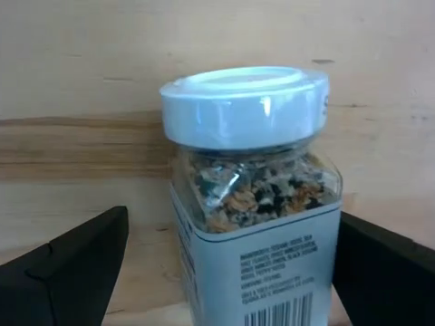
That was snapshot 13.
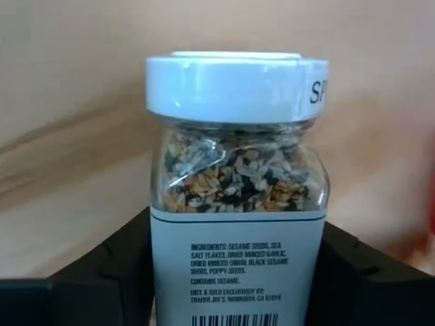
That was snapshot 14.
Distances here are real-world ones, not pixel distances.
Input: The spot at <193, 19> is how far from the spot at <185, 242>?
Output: 0.071 metres
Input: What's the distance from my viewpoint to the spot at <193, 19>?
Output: 0.096 metres
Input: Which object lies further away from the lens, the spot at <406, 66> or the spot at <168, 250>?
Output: the spot at <406, 66>
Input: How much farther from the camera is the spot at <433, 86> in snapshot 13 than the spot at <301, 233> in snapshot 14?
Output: 0.068 metres
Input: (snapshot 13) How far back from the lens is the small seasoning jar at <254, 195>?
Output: 0.072 metres
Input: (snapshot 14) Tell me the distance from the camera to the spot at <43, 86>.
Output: 0.087 metres
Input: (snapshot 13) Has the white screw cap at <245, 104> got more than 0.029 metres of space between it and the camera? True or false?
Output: true
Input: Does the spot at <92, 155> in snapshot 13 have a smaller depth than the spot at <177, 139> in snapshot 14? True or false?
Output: false
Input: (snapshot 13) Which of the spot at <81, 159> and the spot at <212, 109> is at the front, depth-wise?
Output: the spot at <212, 109>
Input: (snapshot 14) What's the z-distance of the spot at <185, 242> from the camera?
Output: 0.066 metres
